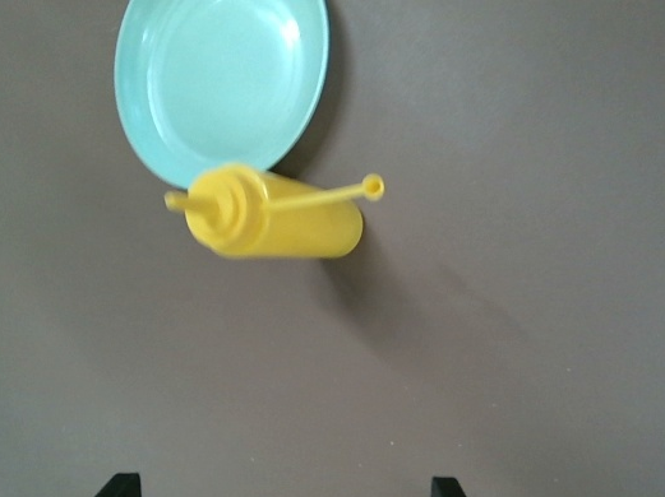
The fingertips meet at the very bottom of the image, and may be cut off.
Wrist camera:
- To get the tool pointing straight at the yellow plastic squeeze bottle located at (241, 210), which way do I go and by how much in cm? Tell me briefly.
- I'd say 2.7 centimeters to the left and 9.7 centimeters up.
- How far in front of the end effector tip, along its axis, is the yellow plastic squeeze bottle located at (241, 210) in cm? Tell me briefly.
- About 8.4 centimeters.
